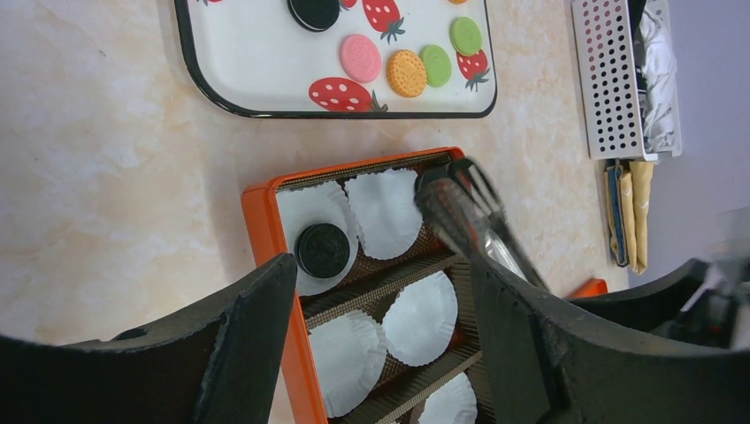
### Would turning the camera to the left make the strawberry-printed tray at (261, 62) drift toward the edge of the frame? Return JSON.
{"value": "no"}

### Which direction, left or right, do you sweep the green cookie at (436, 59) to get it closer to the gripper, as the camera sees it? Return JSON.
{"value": "left"}

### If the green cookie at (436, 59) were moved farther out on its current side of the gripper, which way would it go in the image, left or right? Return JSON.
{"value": "right"}

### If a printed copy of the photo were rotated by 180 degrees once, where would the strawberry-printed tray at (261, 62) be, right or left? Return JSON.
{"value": "right"}

